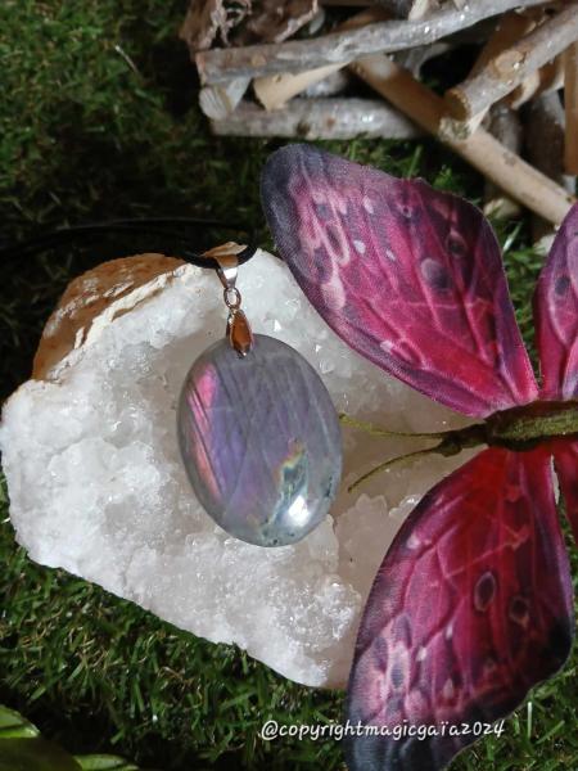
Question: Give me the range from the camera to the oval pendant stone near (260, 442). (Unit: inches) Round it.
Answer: 8 inches

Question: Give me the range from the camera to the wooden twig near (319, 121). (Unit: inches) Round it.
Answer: 11 inches

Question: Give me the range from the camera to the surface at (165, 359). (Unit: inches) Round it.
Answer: 9 inches

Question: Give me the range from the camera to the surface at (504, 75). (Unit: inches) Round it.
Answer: 10 inches

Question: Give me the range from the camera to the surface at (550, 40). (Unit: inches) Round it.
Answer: 10 inches

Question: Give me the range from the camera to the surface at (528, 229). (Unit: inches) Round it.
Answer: 11 inches

